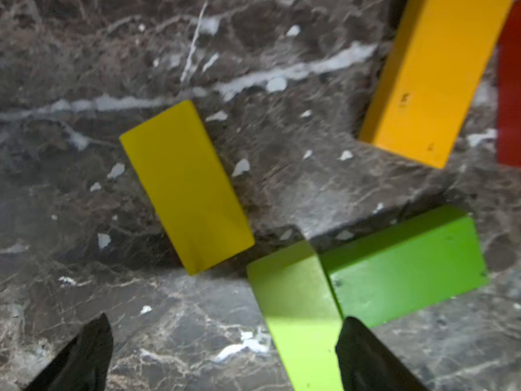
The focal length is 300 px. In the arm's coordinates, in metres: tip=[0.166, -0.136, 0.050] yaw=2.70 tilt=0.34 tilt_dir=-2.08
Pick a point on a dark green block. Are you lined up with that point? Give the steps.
Dark green block: pixel (407, 269)
Where the gripper would land: (217, 269)
Gap right in the image ~ 0.075 m
Gap up in the image ~ 0.007 m
Image right, in the arm's axes = (cos(yaw), sin(yaw)) = (cos(2.70), sin(2.70)) = (-0.904, 0.427)
Image up, in the arm's axes = (-sin(yaw), cos(yaw)) = (-0.427, -0.904)
Move = gap right * image right + gap up * image up = 0.075 * (-0.904, 0.427) + 0.007 * (-0.427, -0.904) = (-0.071, 0.026) m
New position = tip + move = (0.166, -0.136) + (-0.071, 0.026) = (0.095, -0.110) m
Distance to move = sqrt((-0.071)**2 + 0.026**2) = 0.076 m
Lined up (within 0.02 m)? 0.076 >= 0.02, so no
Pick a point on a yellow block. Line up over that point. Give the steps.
Yellow block: pixel (187, 185)
Where the gripper would land: (217, 269)
Gap right in the image ~ -0.012 m
Gap up in the image ~ 0.039 m
Image right, in the arm's axes = (cos(yaw), sin(yaw)) = (cos(2.70), sin(2.70)) = (-0.904, 0.427)
Image up, in the arm's axes = (-sin(yaw), cos(yaw)) = (-0.427, -0.904)
Move = gap right * image right + gap up * image up = -0.012 * (-0.904, 0.427) + 0.039 * (-0.427, -0.904) = (-0.006, -0.040) m
New position = tip + move = (0.166, -0.136) + (-0.006, -0.040) = (0.160, -0.176) m
Distance to move = sqrt((-0.006)**2 + (-0.040)**2) = 0.040 m
Lined up already (within 0.02 m)? 0.040 >= 0.02, so no
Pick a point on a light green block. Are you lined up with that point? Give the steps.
Light green block: pixel (299, 319)
Where the gripper would land: (217, 269)
Gap right in the image ~ 0.033 m
Gap up in the image ~ -0.014 m
Image right, in the arm's axes = (cos(yaw), sin(yaw)) = (cos(2.70), sin(2.70)) = (-0.904, 0.427)
Image up, in the arm's axes = (-sin(yaw), cos(yaw)) = (-0.427, -0.904)
Move = gap right * image right + gap up * image up = 0.033 * (-0.904, 0.427) + (-0.014) * (-0.427, -0.904) = (-0.024, 0.027) m
New position = tip + move = (0.166, -0.136) + (-0.024, 0.027) = (0.142, -0.109) m
Distance to move = sqrt((-0.024)**2 + 0.027**2) = 0.036 m
Lined up (within 0.02 m)? 0.036 >= 0.02, so no
